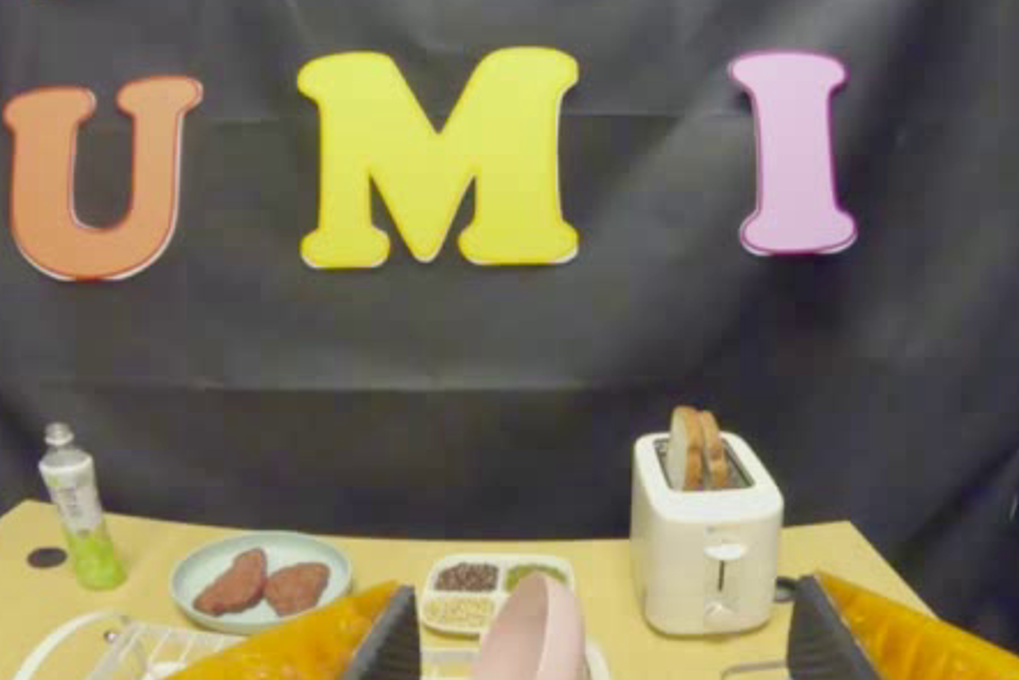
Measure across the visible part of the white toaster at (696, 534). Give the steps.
Physical size ~ 13.2 cm
Opposite edges: (632, 534), (778, 534)
Size in pixels = 778 - 632 = 146 px
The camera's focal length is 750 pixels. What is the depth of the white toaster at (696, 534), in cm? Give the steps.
Distance = focal length * physical size / size in pixels = 750 * 13.2 / 146 = 67.8 cm
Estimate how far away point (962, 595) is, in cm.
103.9
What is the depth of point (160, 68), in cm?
80.2
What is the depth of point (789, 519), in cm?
100.1
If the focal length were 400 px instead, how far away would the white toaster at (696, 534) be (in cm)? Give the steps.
Distance = focal length * physical size / size in pixels = 400 * 13.2 / 146 = 36.2 cm
